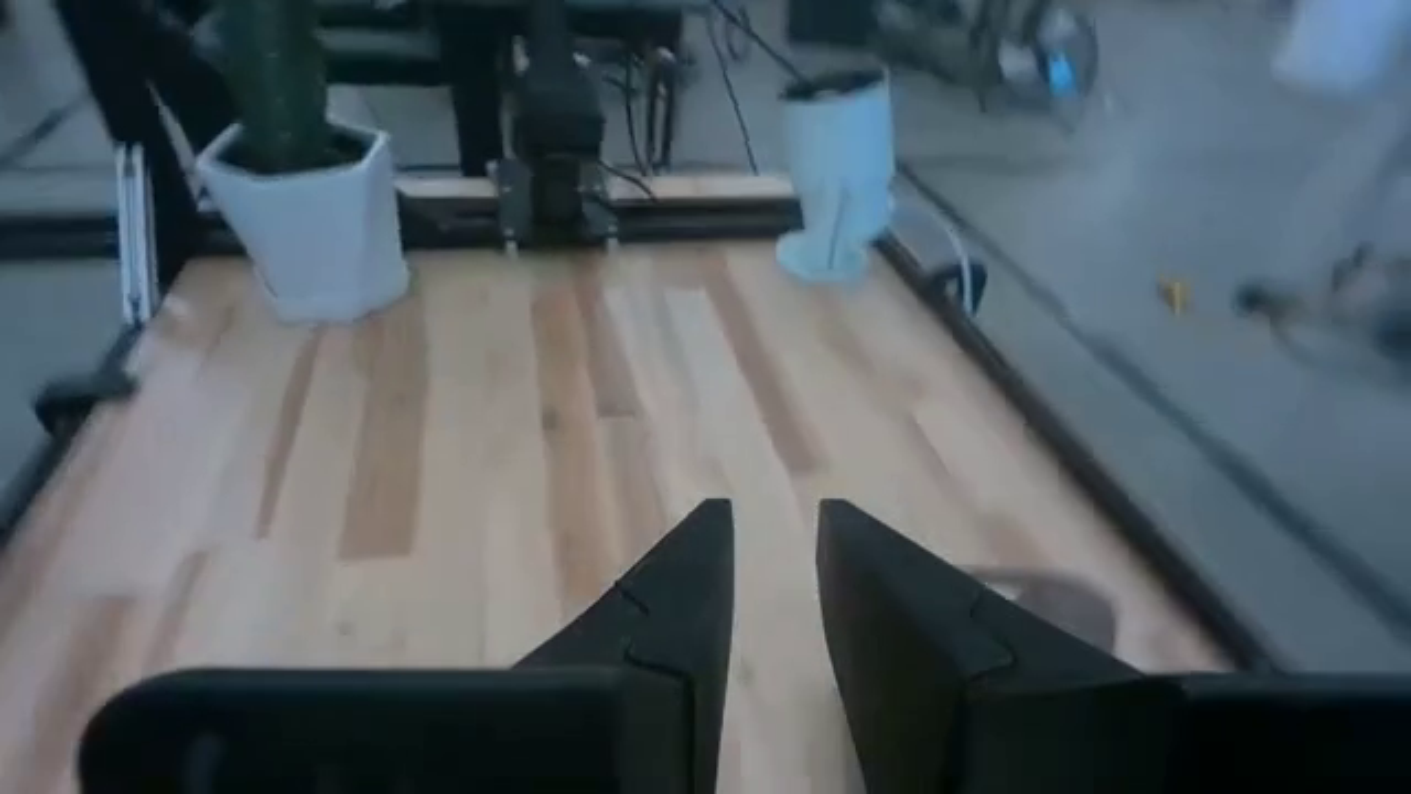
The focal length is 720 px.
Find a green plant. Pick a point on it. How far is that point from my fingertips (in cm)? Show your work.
Where the fingertips would meet: at (777, 522), depth ≈ 10.9 cm
Green plant: at (281, 106), depth ≈ 53.8 cm
Forward = object depth - fingertip depth = 53.8 - 10.9 = 42.9 cm
Right of the fingertips ≈ -33.4 cm
Down from the fingertips ≈ -24.1 cm
Straight-line distance = √(forward² + right² + down²) = √(42.9² + (-33.4)² + (-24.1)²) = 59.5 cm
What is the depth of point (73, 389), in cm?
52.8
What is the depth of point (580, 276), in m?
0.735
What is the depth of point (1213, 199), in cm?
340.2
